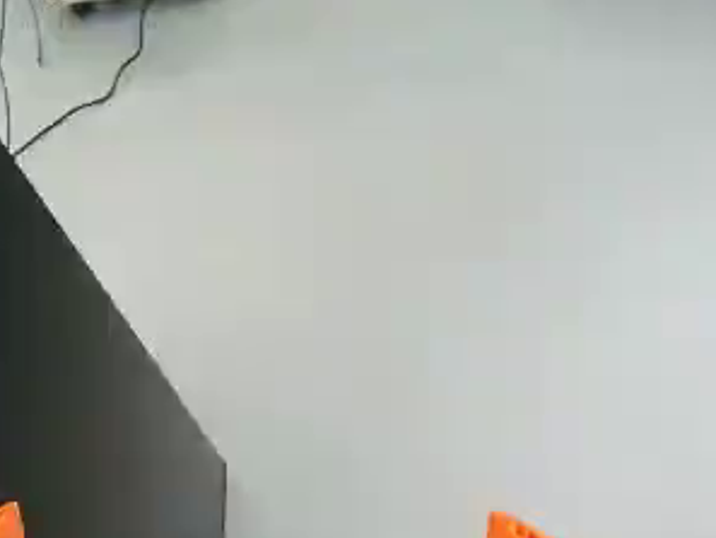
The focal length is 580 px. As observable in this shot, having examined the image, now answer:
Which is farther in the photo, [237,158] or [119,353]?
[237,158]

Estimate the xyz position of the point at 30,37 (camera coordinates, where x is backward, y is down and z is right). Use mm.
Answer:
(-1657, -645, -919)

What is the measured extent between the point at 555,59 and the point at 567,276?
59.4 centimetres

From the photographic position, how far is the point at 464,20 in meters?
1.64

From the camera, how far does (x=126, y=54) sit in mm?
1599

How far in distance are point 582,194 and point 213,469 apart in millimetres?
929

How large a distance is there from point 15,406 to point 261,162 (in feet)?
3.60

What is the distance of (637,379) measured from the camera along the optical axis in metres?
1.08

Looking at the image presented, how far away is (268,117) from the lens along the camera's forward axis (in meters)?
1.46

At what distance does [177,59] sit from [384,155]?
629 mm

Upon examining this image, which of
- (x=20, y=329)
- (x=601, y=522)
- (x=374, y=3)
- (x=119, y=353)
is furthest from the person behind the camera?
(x=374, y=3)

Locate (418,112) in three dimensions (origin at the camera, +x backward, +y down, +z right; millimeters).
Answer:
(-1463, -341, 125)

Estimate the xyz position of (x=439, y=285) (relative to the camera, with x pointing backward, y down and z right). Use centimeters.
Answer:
(-119.4, 4.0, 15.5)

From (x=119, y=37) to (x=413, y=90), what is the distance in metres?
0.81

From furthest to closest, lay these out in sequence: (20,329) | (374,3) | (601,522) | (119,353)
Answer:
(374,3) → (601,522) → (119,353) → (20,329)

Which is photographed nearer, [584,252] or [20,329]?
[20,329]

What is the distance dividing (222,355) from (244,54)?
851mm

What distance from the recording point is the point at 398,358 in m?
1.10

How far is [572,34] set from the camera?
1597mm

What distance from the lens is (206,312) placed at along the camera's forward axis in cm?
115.4

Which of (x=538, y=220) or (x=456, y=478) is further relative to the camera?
(x=538, y=220)

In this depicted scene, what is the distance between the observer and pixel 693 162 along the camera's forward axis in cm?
136.9

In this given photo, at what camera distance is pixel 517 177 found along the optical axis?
4.428ft
